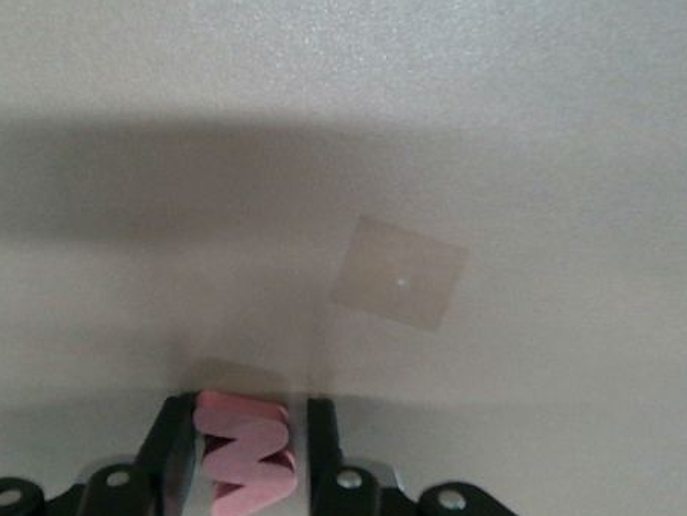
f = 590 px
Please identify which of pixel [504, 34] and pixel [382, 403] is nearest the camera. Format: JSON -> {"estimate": "pixel [504, 34]"}
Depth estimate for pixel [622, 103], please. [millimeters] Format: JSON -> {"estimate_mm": 149}
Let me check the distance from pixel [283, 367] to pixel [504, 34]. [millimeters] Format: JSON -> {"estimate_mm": 100}
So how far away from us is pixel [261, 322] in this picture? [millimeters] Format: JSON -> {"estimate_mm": 155}
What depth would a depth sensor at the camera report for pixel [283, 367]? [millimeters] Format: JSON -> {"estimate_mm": 159}
